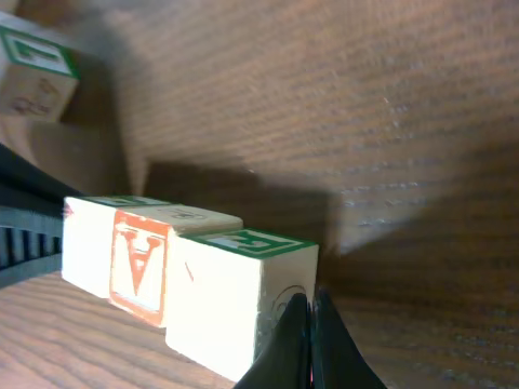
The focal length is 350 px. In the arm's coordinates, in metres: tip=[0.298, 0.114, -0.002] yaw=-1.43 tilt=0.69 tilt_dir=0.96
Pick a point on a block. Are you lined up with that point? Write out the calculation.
Block: at (239, 270)
Where the gripper would land if lowered vertically: (302, 321)
Offset right in the picture ≈ -0.005 m
Offset up in the picture ≈ 0.016 m
Picture right, in the arm's axes = (cos(yaw), sin(yaw)) = (cos(-1.43), sin(-1.43)) = (0.140, -0.990)
Picture up, in the arm's axes = (-sin(yaw), cos(yaw)) = (0.990, 0.140)
Move = offset right * picture right + offset up * picture up = -0.005 * (0.140, -0.990) + 0.016 * (0.990, 0.140) = (0.015, 0.007) m
New position = tip + move = (0.298, 0.114) + (0.015, 0.007) = (0.313, 0.121) m
Length of the move = sqrt(0.015^2 + 0.007^2) = 0.017 m
Lined up (within 0.02 m)? 0.017 < 0.02, so yes
